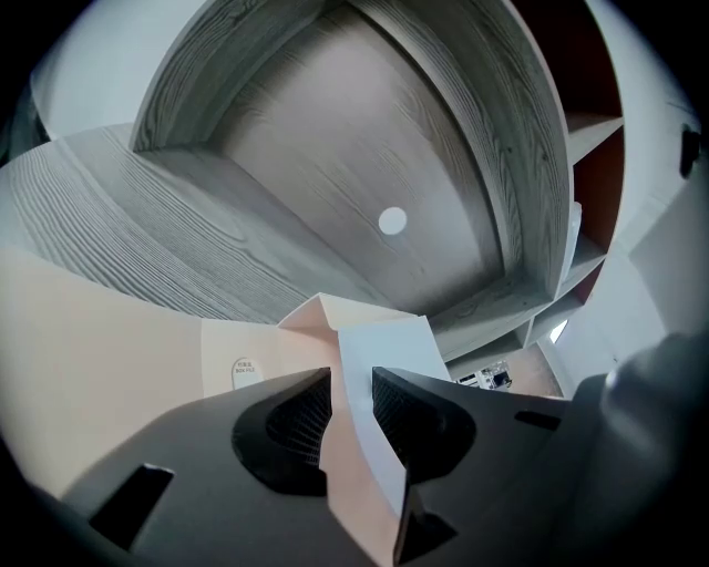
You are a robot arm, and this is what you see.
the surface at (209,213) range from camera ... 120 millimeters
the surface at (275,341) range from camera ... 116 millimeters
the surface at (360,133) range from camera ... 180 millimeters
